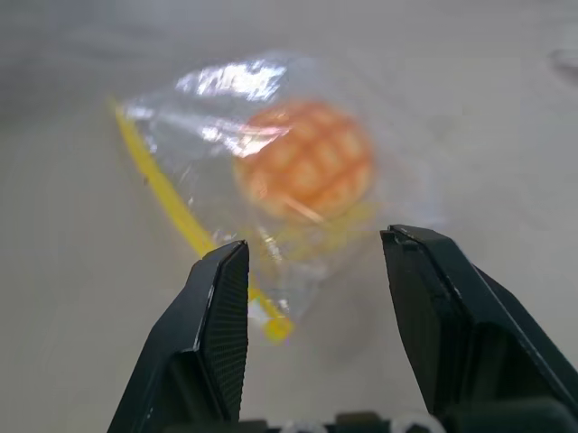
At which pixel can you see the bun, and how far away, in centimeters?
[305,162], 24.6 centimeters

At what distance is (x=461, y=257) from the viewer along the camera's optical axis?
2.77 inches

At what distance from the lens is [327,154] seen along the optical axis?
0.252 metres

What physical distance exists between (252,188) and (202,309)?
16.9 cm

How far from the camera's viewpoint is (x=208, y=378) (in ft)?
0.204

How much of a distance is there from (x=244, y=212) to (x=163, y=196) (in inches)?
2.00

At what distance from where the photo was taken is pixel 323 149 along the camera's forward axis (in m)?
0.254

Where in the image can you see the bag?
(217, 108)

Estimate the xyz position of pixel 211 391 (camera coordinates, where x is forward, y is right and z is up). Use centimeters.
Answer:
(6.4, -1.3, -3.2)

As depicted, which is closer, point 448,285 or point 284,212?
point 448,285

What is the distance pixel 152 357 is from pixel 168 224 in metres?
0.156

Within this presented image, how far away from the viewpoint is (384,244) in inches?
4.10

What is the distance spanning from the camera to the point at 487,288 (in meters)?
0.064

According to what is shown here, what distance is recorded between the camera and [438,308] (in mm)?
65

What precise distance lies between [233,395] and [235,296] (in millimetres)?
21

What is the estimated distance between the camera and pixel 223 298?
0.241 feet

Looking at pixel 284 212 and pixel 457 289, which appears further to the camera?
pixel 284 212

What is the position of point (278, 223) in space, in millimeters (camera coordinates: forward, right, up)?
(220, -3, -5)
